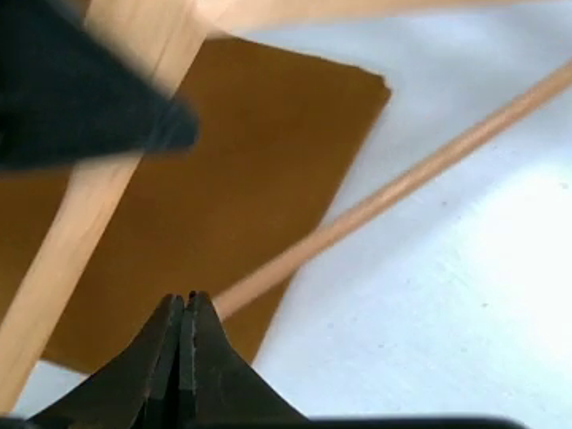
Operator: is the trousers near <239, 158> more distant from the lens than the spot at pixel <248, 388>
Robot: Yes
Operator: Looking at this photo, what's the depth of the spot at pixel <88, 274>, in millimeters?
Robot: About 399 millimeters from the camera.
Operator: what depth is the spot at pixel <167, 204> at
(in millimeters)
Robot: I'd estimate 400 millimeters.
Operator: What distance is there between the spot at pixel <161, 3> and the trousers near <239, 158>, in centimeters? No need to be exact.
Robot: About 18 centimeters.
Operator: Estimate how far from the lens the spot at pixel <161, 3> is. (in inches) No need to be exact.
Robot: The camera is 9 inches from the spot at pixel <161, 3>.
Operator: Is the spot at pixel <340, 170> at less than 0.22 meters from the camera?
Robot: No
